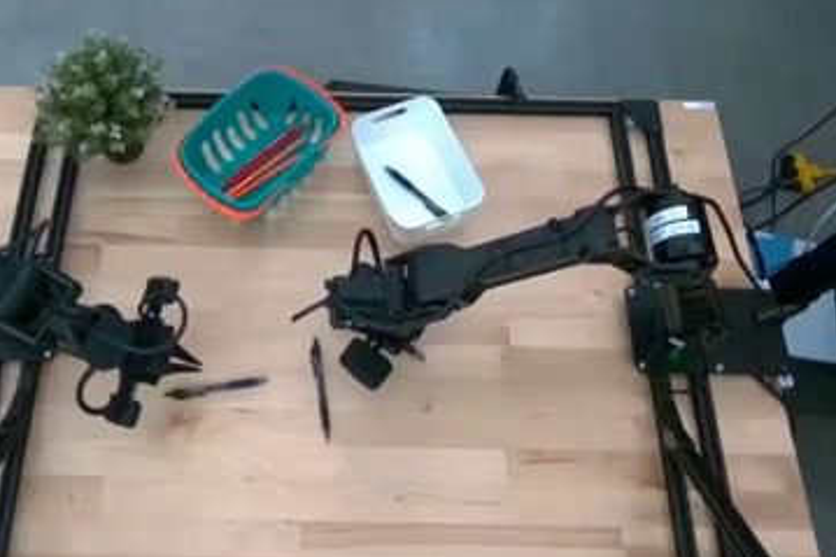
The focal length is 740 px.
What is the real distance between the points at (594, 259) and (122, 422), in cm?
54.9
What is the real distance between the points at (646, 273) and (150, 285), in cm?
56.7
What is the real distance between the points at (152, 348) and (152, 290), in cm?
10.3
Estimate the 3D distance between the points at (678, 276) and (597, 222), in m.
0.093
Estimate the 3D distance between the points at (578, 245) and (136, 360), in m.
0.489
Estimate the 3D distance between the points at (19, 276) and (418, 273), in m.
0.428
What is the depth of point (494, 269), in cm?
76.1
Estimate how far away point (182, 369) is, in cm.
92.7
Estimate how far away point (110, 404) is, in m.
0.879
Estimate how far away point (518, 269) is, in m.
0.743
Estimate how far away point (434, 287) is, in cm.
79.7
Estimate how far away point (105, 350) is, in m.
0.772
